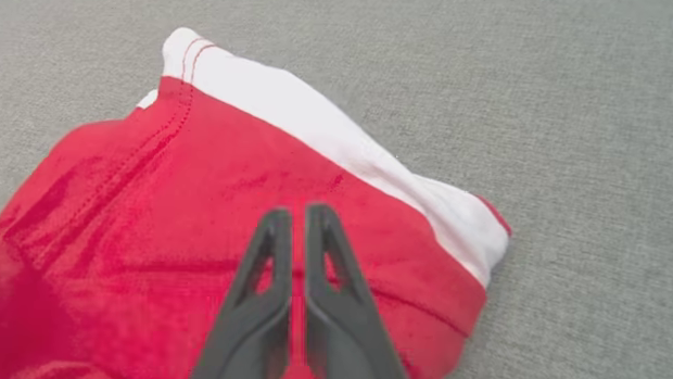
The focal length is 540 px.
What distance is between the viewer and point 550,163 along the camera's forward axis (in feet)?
0.70

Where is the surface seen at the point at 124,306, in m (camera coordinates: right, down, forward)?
(-0.062, 0.035, 0.158)

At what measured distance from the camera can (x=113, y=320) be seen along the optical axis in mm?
157

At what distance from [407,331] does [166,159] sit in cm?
9.4

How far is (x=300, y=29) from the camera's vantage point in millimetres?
310

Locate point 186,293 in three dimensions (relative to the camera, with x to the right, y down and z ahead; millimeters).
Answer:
(-44, 30, 157)

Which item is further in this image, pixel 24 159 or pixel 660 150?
pixel 24 159

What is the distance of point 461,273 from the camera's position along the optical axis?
0.512 feet

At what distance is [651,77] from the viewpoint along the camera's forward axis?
232 millimetres

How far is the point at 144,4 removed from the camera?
15.05 inches

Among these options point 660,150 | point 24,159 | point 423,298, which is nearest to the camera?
point 423,298

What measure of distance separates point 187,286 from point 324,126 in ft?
0.20

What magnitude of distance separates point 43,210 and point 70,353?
1.84 inches

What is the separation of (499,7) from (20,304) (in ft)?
0.85

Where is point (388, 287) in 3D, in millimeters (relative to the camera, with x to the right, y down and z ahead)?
(13, 25, 146)

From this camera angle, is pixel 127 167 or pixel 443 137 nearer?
pixel 127 167

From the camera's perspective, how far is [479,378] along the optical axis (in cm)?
17.3

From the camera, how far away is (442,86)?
25.2 centimetres

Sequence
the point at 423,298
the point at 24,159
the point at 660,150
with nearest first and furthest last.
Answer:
the point at 423,298 → the point at 660,150 → the point at 24,159

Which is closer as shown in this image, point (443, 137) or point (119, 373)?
point (119, 373)

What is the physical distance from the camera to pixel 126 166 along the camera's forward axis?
17.6 centimetres

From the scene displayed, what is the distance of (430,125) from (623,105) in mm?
76

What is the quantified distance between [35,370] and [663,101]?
0.24 m
